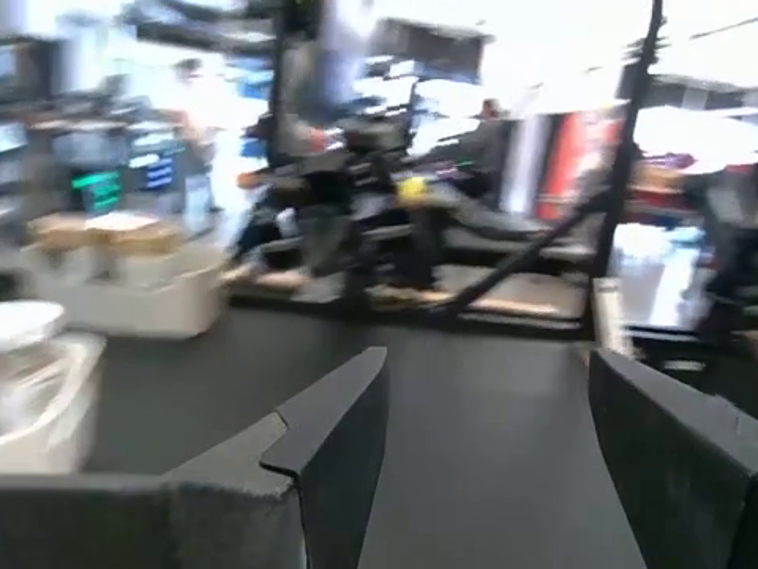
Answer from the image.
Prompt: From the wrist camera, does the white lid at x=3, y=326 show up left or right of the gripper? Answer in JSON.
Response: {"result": "left"}

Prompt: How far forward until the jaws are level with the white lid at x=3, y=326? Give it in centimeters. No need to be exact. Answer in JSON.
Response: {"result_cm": 18}

